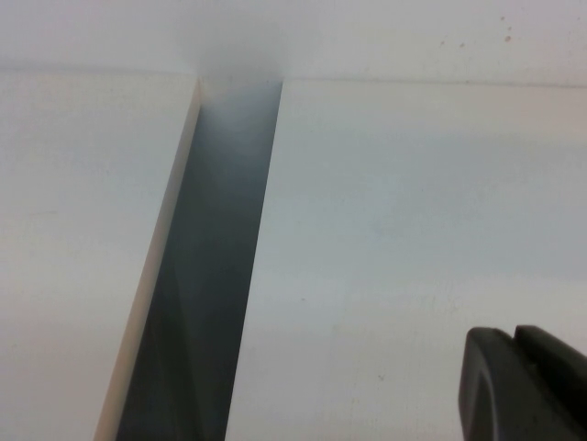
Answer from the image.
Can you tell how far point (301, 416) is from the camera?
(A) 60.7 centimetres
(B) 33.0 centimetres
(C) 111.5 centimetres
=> B
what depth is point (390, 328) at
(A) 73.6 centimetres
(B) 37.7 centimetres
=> B
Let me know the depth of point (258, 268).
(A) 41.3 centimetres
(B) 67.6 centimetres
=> A
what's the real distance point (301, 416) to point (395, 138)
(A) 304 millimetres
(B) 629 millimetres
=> A
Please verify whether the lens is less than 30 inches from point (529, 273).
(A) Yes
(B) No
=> A
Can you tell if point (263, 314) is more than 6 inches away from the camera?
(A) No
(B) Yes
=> B
